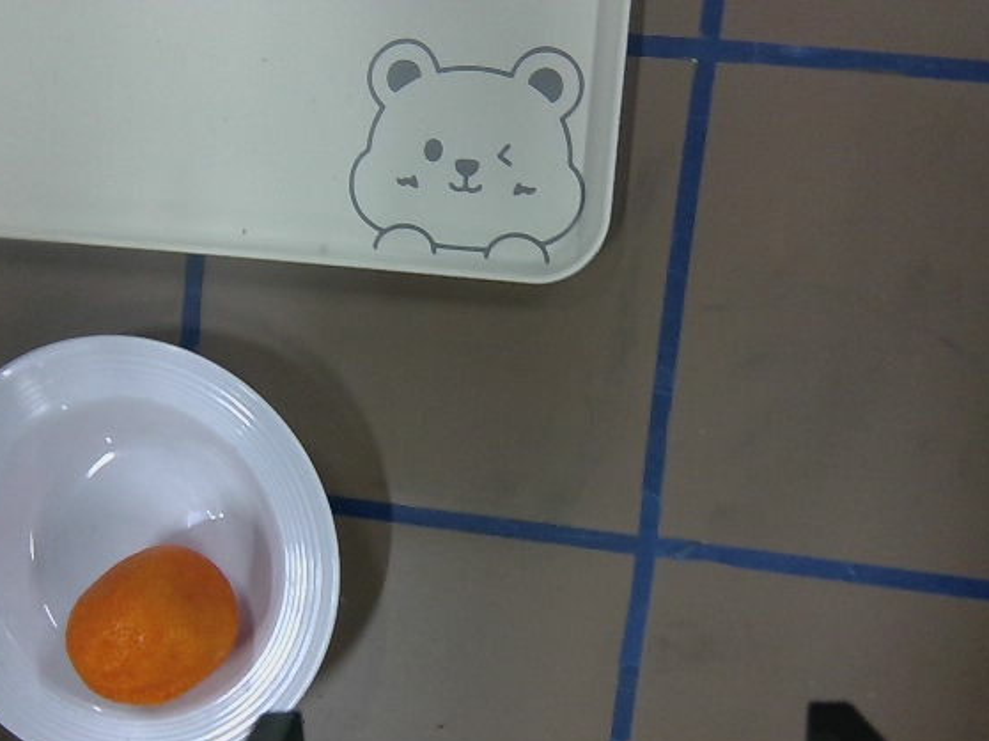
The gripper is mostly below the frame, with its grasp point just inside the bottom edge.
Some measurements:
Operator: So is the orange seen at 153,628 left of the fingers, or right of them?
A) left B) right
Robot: A)
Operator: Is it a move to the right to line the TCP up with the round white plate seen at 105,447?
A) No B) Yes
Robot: A)
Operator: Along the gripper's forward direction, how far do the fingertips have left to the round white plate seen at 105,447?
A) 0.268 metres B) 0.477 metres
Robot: A)
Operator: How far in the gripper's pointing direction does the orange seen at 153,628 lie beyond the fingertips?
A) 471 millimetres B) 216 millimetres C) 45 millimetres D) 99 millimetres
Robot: B)
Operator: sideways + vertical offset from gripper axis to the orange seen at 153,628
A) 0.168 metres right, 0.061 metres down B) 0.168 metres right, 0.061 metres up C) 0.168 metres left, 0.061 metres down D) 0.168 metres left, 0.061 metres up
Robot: C)
